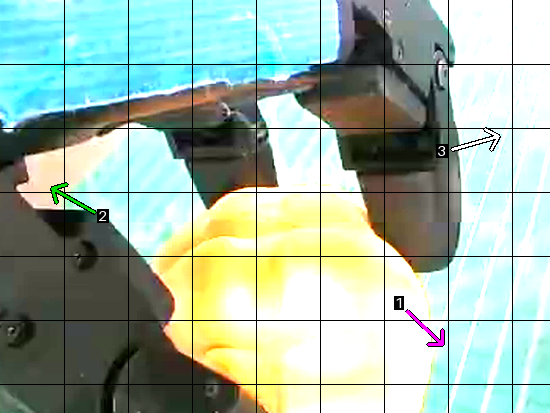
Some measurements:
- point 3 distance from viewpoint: 25.5 cm
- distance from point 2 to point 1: 17.8 cm
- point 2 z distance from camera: 27.8 cm
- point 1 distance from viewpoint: 19.6 cm
